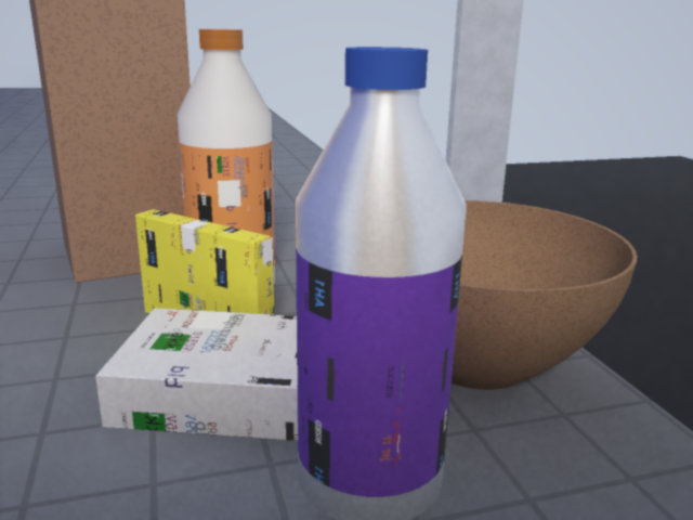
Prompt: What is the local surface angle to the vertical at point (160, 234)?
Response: 0°

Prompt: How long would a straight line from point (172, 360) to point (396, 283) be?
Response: 15.4 cm

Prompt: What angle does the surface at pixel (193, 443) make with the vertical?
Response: 90°

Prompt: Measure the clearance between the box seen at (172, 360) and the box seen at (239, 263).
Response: 0.9 cm

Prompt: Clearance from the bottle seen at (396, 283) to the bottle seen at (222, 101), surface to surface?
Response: 18.1 cm

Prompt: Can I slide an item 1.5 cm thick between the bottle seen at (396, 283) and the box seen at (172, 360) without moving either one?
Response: no

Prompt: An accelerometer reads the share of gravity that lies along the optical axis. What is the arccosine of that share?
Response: 69°

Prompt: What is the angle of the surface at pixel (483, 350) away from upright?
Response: 28°

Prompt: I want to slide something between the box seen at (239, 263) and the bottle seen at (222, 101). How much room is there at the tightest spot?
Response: 2.8 cm

